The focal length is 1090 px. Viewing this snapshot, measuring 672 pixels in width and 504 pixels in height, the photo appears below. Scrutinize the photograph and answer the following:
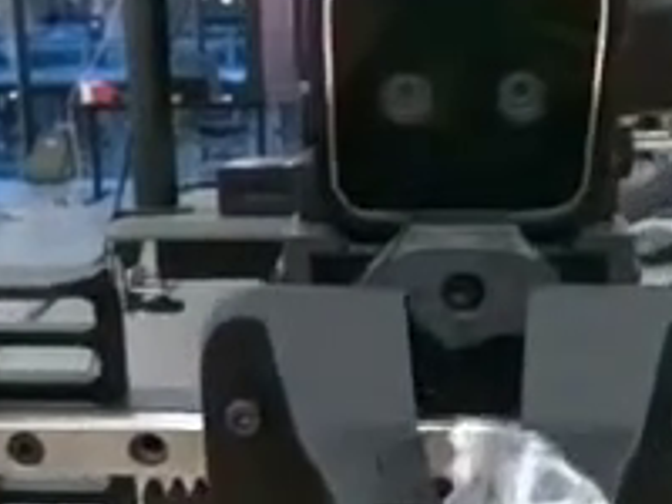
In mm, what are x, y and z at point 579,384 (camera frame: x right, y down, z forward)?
(34, 18, 149)

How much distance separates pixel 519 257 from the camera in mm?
178

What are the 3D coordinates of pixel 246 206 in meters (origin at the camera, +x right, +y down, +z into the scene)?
(-0.091, -0.044, 1.153)

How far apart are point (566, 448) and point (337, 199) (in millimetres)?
70

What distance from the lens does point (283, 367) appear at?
0.15 meters

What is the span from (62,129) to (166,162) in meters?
4.68

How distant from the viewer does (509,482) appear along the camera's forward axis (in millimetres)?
99

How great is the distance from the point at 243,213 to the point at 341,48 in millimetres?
975

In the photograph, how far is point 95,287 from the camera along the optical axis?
0.19 meters

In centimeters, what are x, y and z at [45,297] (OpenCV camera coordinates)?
(-4.9, 0.8, 18.6)

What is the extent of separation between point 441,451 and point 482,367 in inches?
1.57

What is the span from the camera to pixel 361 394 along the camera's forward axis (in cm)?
15.1

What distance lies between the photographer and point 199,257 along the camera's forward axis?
1.15 meters

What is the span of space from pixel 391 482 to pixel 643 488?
0.04 m

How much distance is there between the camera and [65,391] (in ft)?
0.62

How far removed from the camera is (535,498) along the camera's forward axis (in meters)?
0.09

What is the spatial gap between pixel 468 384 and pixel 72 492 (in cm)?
7.3

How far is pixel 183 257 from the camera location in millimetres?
1154
